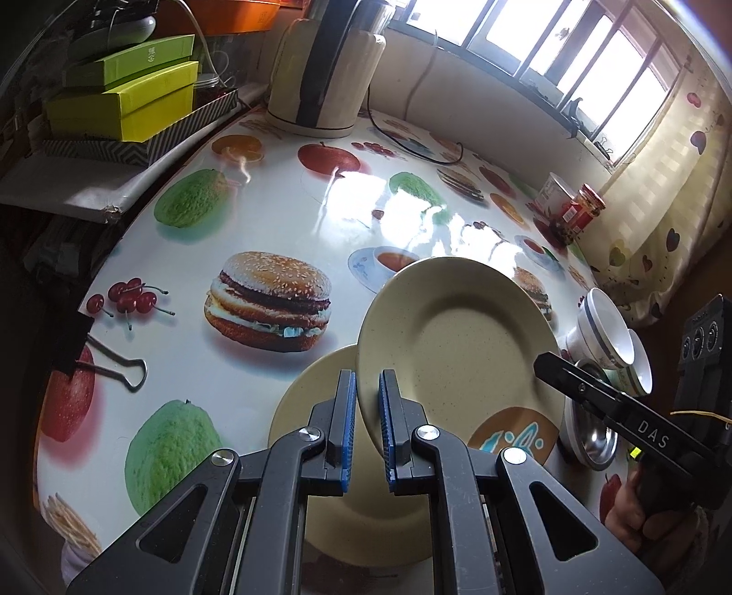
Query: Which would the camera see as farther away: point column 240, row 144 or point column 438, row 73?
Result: Point column 438, row 73
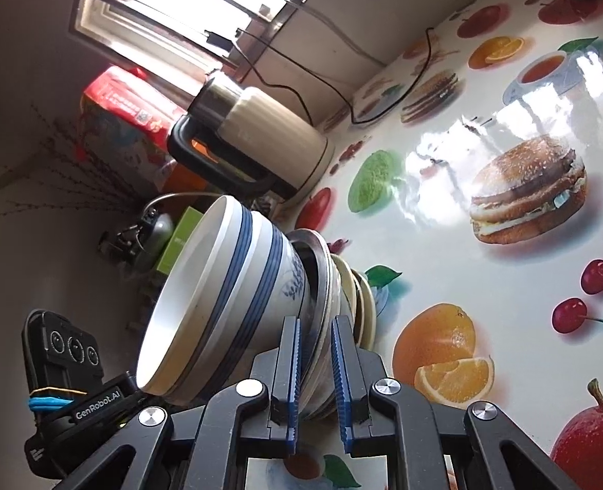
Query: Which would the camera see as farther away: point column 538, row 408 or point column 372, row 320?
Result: Point column 372, row 320
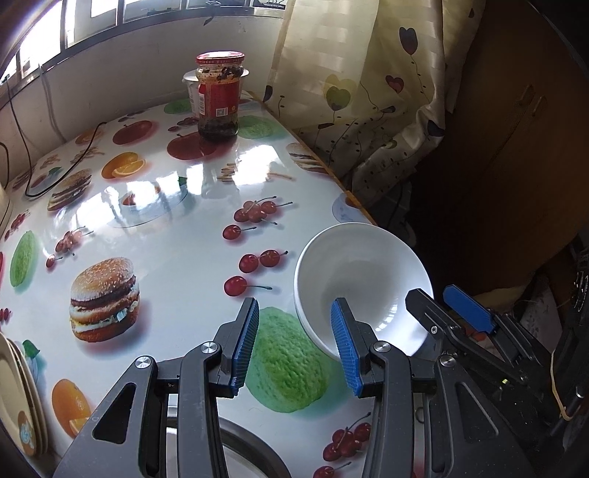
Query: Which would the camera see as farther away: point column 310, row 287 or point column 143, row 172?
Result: Point column 143, row 172
